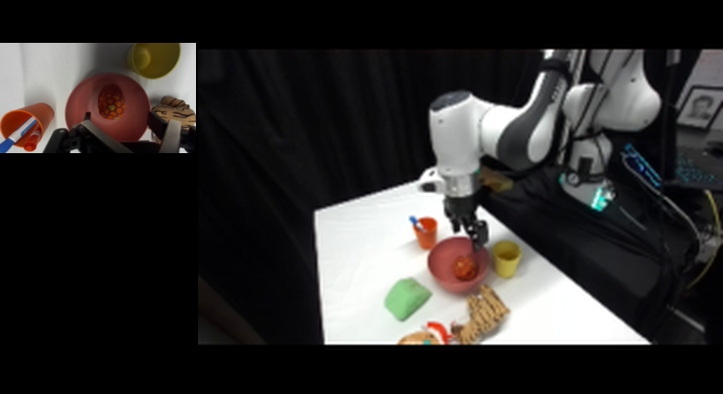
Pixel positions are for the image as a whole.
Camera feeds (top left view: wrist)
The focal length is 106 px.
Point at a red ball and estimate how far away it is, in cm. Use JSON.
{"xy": [111, 102], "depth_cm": 22.2}
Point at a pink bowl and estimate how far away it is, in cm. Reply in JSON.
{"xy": [81, 105], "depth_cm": 25.2}
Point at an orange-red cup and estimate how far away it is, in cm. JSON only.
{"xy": [44, 112], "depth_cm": 22.8}
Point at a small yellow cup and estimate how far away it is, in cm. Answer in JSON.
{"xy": [155, 59], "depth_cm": 22.8}
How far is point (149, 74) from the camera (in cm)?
20.8
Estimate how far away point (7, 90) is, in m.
0.26
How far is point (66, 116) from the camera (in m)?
0.22
